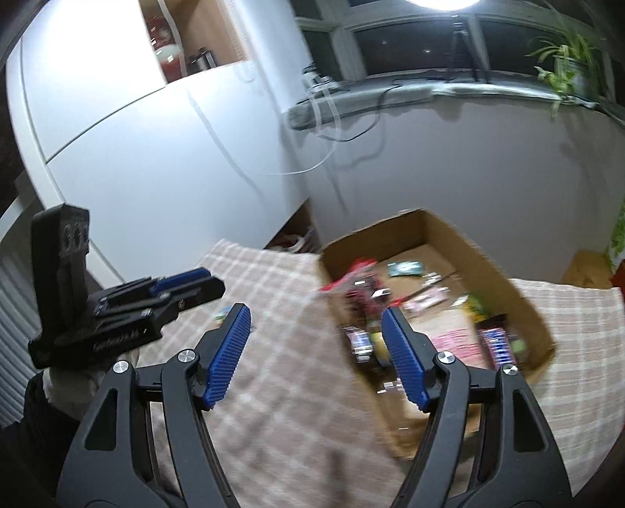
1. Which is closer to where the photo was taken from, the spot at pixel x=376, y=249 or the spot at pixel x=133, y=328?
the spot at pixel x=133, y=328
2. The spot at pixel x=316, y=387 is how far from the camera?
231 millimeters
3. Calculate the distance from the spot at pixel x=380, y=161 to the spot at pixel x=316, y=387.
583 millimeters
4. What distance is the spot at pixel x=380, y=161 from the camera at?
624 millimeters
